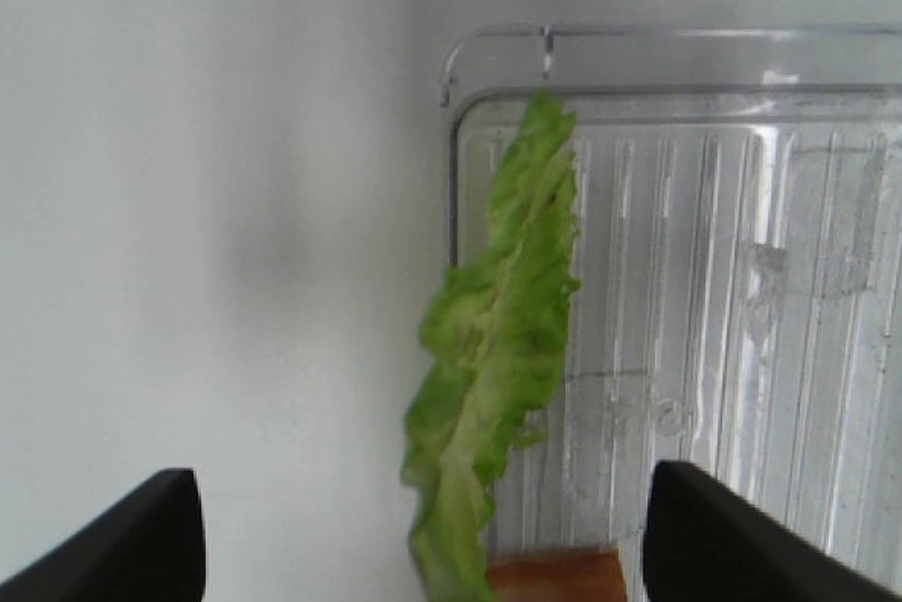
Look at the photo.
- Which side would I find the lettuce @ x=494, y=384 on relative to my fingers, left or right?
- Right.
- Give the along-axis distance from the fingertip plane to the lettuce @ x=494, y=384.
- ~0.072 meters.
